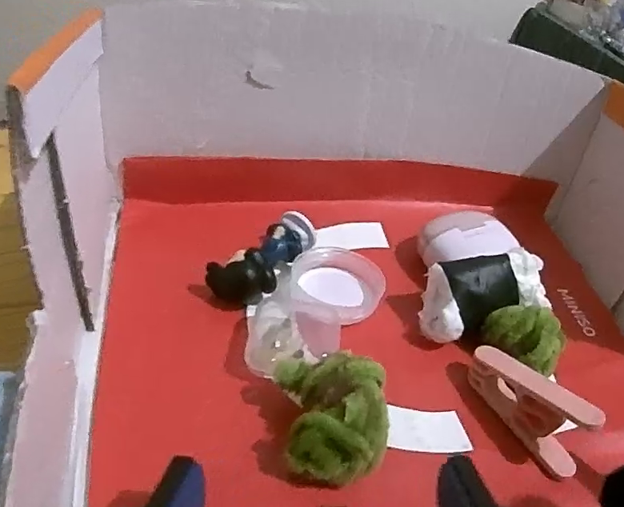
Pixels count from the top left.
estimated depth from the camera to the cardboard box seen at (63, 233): 16.0 centimeters
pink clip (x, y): (535, 405)
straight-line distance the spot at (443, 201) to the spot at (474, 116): 5.6 centimeters
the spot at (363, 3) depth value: 112.6 centimeters
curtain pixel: not in the image
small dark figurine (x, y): (256, 265)
